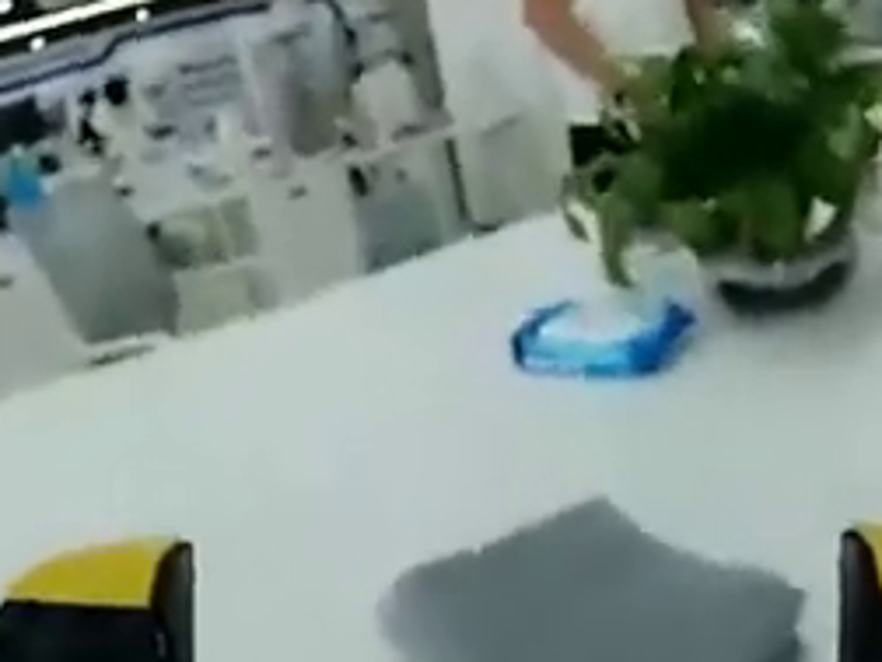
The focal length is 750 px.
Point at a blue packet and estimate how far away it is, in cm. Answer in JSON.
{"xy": [617, 338], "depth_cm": 71.4}
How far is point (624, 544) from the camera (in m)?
0.422
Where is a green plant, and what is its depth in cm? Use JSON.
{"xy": [747, 131], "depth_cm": 69.4}
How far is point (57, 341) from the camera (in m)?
2.252
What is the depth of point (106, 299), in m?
1.586
